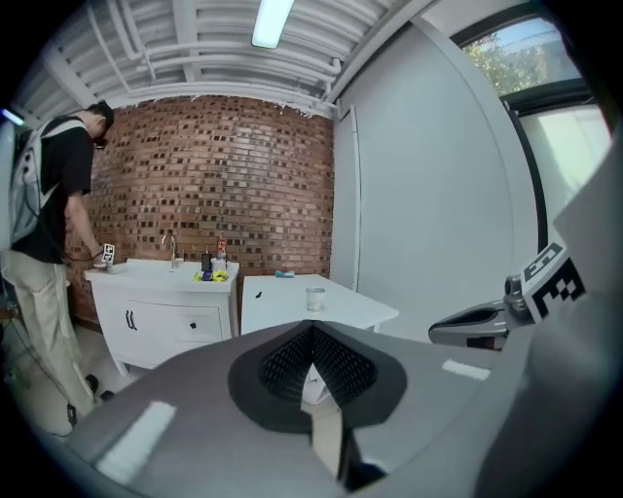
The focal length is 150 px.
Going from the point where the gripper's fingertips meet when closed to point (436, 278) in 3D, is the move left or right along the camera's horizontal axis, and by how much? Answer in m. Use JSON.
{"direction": "right", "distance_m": 0.565}

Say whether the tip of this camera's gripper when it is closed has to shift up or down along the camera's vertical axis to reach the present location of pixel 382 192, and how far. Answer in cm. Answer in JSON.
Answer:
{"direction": "up", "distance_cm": 41.6}

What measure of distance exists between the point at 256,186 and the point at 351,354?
131.0 centimetres

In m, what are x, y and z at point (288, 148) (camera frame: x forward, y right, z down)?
(1.219, -0.214, -0.944)

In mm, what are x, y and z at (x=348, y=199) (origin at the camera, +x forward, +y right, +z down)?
(1188, 309, -410)

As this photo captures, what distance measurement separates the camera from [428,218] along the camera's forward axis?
590 mm

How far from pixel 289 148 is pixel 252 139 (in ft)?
1.148

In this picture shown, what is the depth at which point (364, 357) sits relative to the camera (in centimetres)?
5.6

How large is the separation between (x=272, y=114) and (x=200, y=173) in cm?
91.0

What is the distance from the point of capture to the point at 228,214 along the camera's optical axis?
3.502ft

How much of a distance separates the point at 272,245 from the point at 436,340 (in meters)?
1.191

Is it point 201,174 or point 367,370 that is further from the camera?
point 201,174

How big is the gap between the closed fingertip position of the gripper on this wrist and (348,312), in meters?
0.497

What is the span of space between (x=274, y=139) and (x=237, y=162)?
42.4 centimetres

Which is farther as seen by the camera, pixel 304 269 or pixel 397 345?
pixel 304 269

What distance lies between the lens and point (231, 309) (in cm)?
75.3

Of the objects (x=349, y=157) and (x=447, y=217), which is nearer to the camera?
(x=447, y=217)

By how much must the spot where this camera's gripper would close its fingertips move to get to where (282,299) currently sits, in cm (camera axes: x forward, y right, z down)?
(53.9, -14.0, 18.1)

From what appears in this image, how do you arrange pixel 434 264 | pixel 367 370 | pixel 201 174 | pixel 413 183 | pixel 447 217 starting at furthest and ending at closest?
pixel 201 174, pixel 413 183, pixel 434 264, pixel 447 217, pixel 367 370

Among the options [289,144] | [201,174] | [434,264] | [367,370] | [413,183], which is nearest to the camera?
[367,370]

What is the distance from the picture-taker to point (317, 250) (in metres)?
1.374

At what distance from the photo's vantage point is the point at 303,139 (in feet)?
4.157

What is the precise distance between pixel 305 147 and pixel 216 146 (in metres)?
0.817

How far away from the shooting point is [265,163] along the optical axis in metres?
1.151

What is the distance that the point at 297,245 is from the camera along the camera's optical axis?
1.297m

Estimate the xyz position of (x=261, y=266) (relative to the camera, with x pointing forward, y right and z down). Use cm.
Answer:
(118.8, -41.9, 15.7)

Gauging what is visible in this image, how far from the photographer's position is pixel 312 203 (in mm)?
1334
